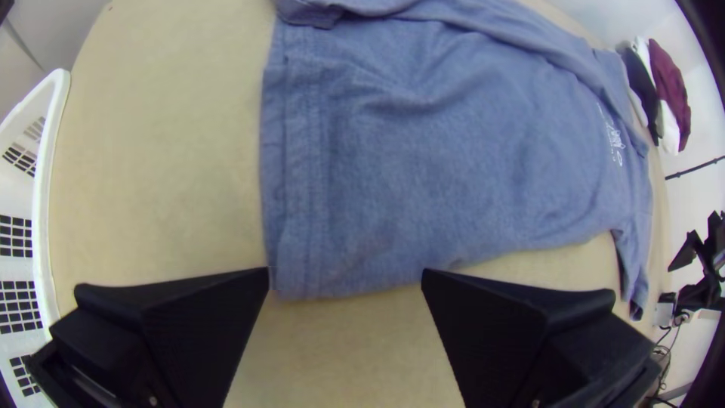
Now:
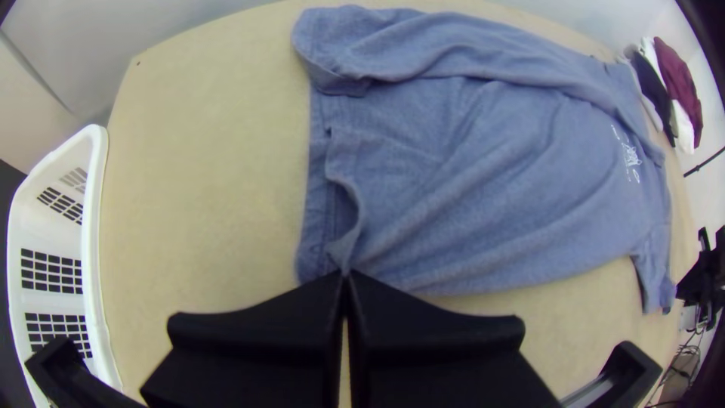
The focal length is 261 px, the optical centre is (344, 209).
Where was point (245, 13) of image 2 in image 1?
out of view
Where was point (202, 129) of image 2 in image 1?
[159, 63]
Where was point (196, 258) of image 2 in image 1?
[136, 195]
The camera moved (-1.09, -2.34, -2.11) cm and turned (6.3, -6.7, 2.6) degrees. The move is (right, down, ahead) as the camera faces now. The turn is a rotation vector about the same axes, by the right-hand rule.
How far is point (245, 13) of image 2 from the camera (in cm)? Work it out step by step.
Match in image 1: out of view, so can't triangulate
Depth by eye ≈ 24.2 cm
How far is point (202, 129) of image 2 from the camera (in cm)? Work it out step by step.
Match in image 1: (159, 63)
Lens distortion: too large to triangulate
Depth by eye ≈ 19.2 cm
